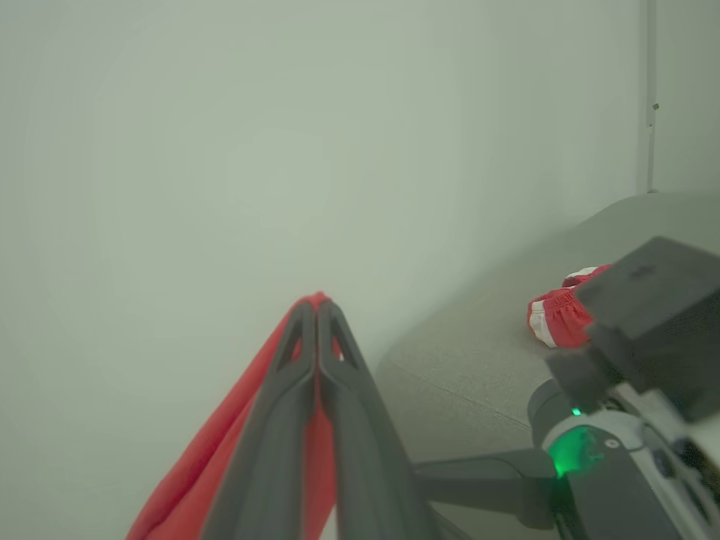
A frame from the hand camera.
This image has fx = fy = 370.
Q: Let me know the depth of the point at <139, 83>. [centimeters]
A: 45.2 centimeters
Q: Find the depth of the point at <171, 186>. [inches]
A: 19.6 inches
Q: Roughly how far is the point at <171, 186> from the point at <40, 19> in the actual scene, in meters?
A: 0.230 meters
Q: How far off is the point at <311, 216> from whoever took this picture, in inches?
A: 25.8 inches
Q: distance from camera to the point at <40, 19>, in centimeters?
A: 37.6 centimeters
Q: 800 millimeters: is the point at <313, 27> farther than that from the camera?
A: nope
